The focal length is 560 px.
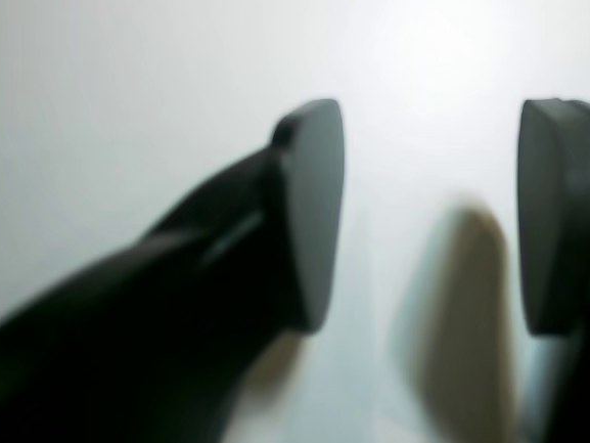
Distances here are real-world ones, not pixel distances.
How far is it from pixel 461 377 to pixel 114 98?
0.380 ft

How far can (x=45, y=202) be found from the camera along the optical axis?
0.16 metres

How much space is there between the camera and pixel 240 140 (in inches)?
6.10

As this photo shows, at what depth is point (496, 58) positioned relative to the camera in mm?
151

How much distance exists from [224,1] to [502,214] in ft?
0.32

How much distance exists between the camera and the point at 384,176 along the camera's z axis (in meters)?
0.15

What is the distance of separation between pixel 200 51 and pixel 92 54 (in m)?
0.03

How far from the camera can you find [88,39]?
0.535ft

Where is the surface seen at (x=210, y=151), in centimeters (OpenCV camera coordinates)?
(-2.1, -1.9, 15.5)

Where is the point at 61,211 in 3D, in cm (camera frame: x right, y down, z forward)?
(-5.5, -0.3, 15.6)

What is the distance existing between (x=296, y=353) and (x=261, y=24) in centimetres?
9.0

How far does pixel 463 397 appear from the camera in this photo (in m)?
0.14

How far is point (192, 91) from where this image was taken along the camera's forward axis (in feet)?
0.52

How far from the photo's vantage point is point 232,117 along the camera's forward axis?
0.16m

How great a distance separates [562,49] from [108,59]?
12.7cm

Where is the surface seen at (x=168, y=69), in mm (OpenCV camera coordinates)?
(-33, -41, 160)

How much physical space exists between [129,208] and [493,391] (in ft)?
0.34

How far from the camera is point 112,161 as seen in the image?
0.515 ft
